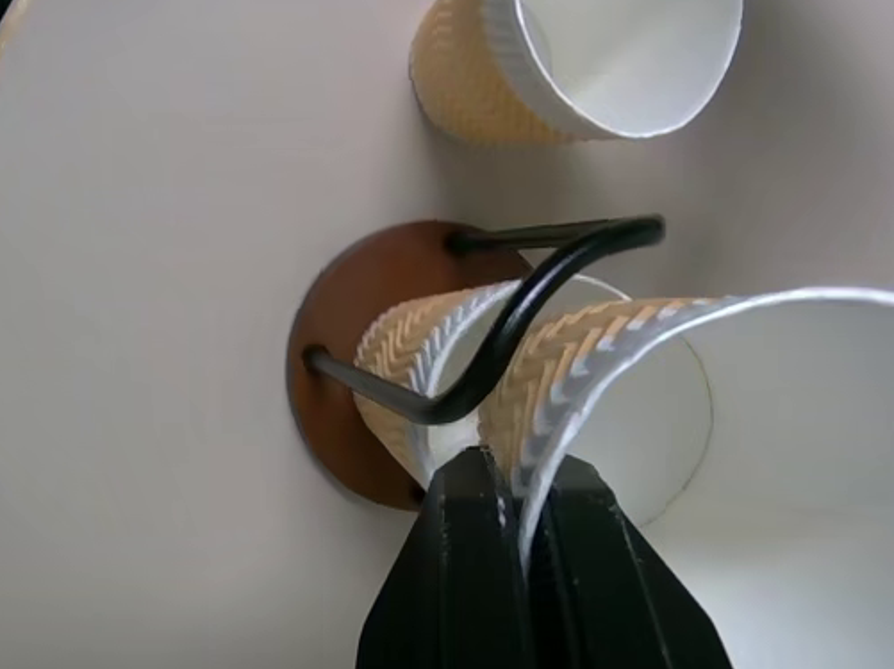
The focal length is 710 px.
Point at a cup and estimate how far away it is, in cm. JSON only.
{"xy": [530, 54], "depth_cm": 18.0}
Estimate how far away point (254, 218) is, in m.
0.24
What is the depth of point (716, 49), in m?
0.20
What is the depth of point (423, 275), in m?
0.27
